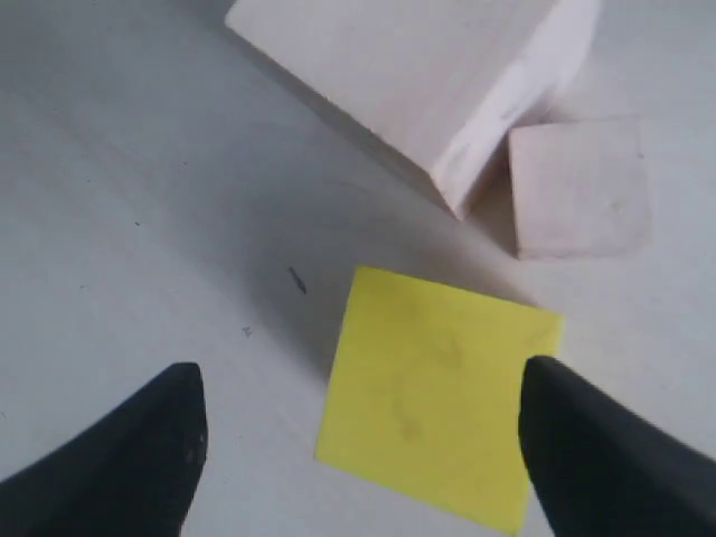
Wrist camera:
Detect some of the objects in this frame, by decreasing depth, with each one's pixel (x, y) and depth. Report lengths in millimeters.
small white cube: [581, 190], 171 mm
yellow sticky note: [422, 403], 158 mm
white box: [441, 83], 146 mm

